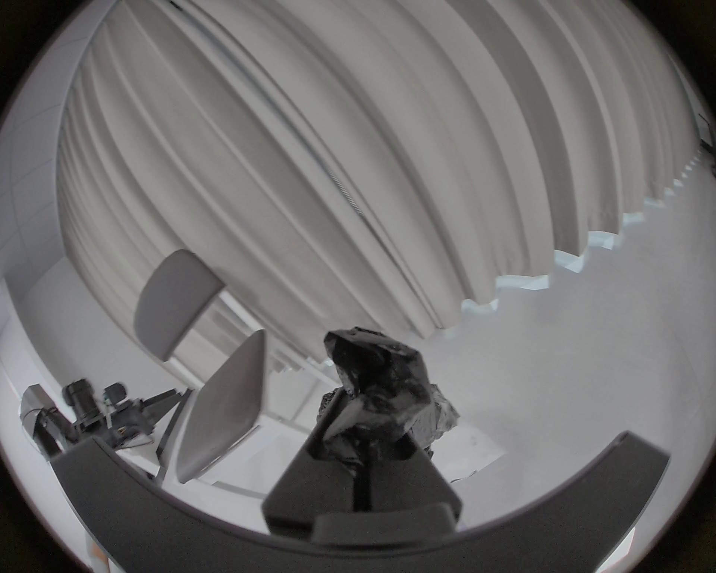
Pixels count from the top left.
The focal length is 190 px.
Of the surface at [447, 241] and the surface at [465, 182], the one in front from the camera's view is the surface at [465, 182].
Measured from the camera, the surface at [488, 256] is 54.7 cm away.
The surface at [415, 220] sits 47.6 cm from the camera.
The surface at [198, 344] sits 123.5 cm from the camera.
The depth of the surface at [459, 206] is 43.8 cm.
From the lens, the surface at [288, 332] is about 83.2 cm away.
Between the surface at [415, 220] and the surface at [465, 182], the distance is 17.2 cm.
